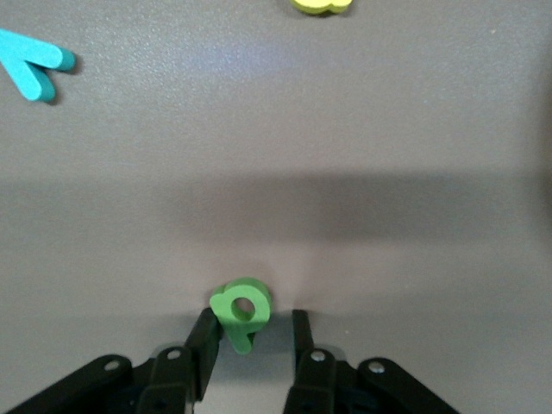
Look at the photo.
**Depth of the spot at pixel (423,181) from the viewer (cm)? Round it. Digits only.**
14

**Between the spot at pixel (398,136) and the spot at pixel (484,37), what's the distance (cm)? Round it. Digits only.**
5

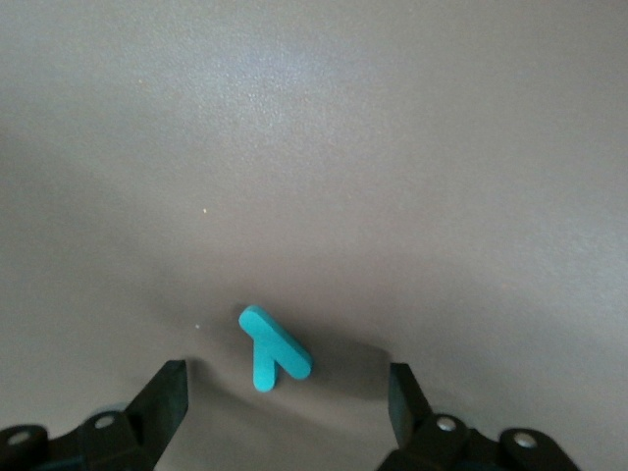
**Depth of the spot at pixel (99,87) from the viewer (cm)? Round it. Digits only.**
15

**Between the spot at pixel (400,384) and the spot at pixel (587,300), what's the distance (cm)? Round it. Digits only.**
8

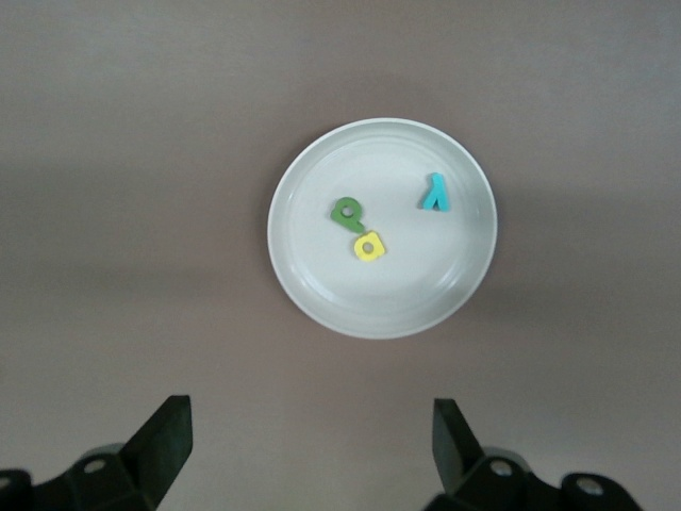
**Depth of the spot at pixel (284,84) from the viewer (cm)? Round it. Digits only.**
34

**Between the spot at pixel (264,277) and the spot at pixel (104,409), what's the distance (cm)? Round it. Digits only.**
24

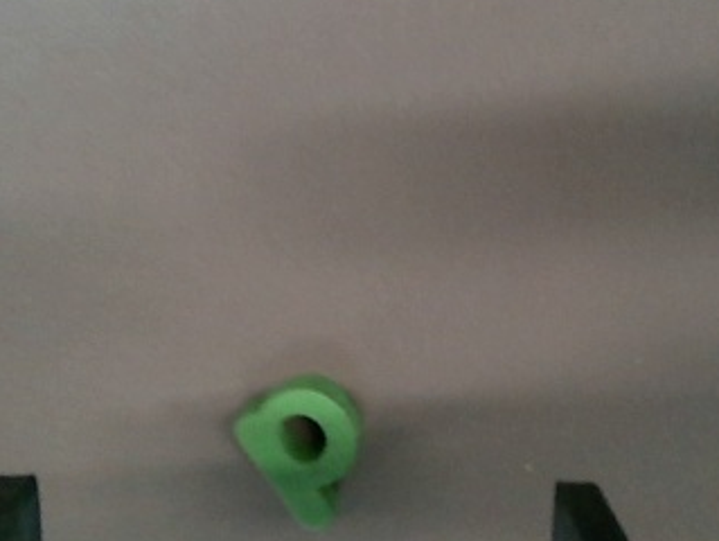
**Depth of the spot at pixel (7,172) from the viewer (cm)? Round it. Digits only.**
19

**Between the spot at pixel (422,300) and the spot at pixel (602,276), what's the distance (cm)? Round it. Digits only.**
4

